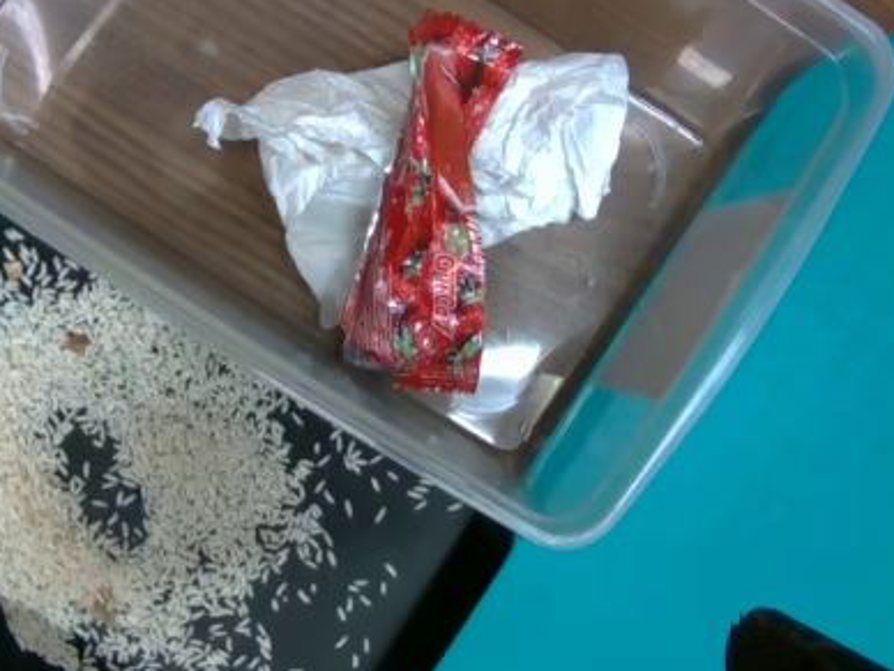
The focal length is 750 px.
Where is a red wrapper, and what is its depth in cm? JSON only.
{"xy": [413, 305], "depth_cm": 26.8}
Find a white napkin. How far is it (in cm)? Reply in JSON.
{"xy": [321, 121], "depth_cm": 26.0}
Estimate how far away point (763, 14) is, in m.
0.23
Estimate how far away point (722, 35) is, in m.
0.26
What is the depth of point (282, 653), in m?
0.32
